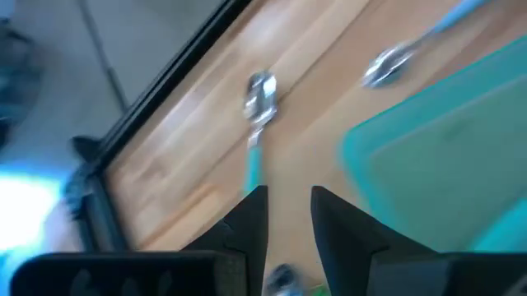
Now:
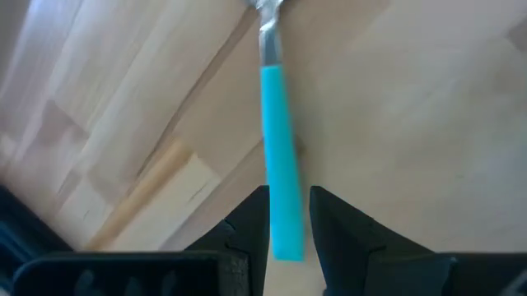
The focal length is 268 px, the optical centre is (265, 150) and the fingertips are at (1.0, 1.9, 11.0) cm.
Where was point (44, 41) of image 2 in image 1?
[166, 128]
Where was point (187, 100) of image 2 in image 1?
[217, 162]
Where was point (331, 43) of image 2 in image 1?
[284, 141]
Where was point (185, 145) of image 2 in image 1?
[211, 184]
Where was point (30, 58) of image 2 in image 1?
[157, 135]
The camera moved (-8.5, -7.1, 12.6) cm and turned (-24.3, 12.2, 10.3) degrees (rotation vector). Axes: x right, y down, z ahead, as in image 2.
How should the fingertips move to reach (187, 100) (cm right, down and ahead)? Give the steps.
Match in image 1: (217, 162)
Lens distortion: small
Without the rotation = (217, 162) rotated by (24.3, -12.2, -10.3) degrees = (141, 56)
Parallax in x = 141 - 187 = -46 px
Pixels from centre = 141 - 265 = -124 px
Depth = (focal length × move right - pixels from centre × move ahead) / parallax = (268 × (-8.5) - (-124) × 12.6) / (-46) = (-2278 - (-1562.4)) / (-46) = -715.6 / (-46) = 15.6 cm
Right of the camera = (x - centre x) × depth / focal length = (187 - 265) × 15.6 / 268 = -4.5 cm
Down from the camera = (y - centre y) × depth / focal length = (100 - 150) × 15.6 / 268 = -2.9 cm
Offset = (right, down, depth) - fingertips = (-4.5, -2.9, 15.6) - (1.0, 1.9, 11.0) = (-5.5, -4.8, 4.6) cm
Between the fingers? no
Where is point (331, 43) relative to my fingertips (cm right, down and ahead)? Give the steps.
Match in image 1: (284, 141)
Lens distortion: small
Without the rotation = (284, 141) rotated by (24.3, -12.2, -10.3) degrees = (211, 19)
Parallax in x = 211 - 331 = -120 px
Pixels from centre = 211 - 265 = -54 px
Depth = (focal length × move right - pixels from centre × move ahead) / parallax = (268 × (-8.5) - (-54) × 12.6) / (-120) = (-2278 - (-680.4)) / (-120) = -1597.6 / (-120) = 13.3 cm
Right of the camera = (x - centre x) × depth / focal length = (331 - 265) × 13.3 / 268 = 3.3 cm
Down from the camera = (y - centre y) × depth / focal length = (43 - 150) × 13.3 / 268 = -5.3 cm
Offset = (right, down, depth) - fingertips = (3.3, -5.3, 13.3) - (1.0, 1.9, 11.0) = (2.3, -7.2, 2.3) cm
Between the fingers? no
